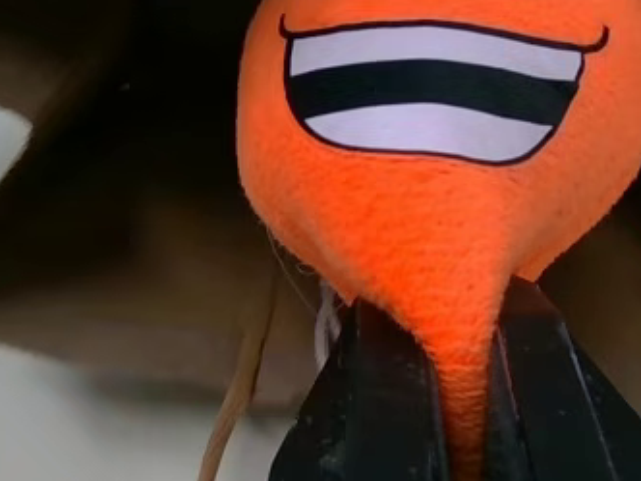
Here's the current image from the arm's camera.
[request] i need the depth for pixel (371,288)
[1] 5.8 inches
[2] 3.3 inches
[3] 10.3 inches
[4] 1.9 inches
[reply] 2
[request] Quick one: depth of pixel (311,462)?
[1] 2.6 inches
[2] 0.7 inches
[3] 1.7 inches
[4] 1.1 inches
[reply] 1
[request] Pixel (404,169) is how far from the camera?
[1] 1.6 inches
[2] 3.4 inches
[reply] 2
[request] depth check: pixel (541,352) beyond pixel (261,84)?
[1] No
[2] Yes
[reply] 1
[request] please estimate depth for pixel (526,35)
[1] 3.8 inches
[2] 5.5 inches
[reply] 1
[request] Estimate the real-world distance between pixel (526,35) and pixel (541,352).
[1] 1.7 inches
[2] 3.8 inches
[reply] 1
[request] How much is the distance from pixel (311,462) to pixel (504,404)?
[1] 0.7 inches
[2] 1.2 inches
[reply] 1
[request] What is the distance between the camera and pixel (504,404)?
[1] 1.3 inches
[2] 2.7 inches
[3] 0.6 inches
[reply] 2
